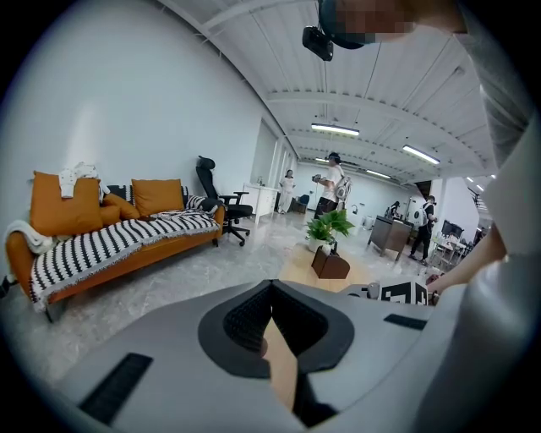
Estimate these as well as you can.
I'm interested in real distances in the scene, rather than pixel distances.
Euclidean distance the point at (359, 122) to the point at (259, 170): 9.6 ft.
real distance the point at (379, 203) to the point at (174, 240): 21.0 ft.
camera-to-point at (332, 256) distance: 1.7 ft.
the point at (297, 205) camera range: 17.6 ft.
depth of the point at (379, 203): 14.2 ft.
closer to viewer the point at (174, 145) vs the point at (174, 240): The point at (174, 240).
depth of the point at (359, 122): 7.5 ft.
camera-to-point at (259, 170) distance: 11.1 ft.
